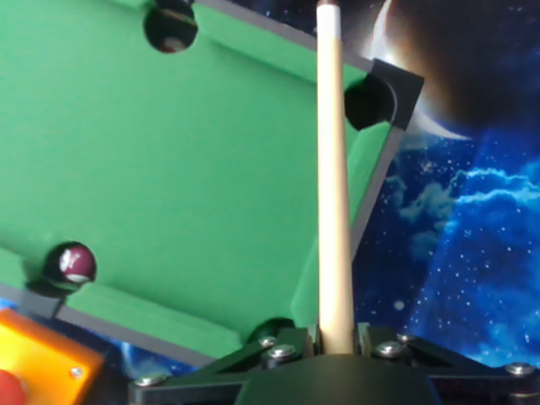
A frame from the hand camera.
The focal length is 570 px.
(1) With one ping from a sonar on the camera, would it pick up the echo off the maroon ball after the one off the cue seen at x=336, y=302?
Solution: yes
(2) If a cover slid in from the right edge of the image, would the cue be hidden after or before the maroon ball?
Solution: before
(3) Which is horizontally closer to the image's left edge, the cue or the maroon ball?
Solution: the maroon ball
(4) If the camera moved only as far as the cue is away, would it still fall short of the maroon ball?
Solution: yes
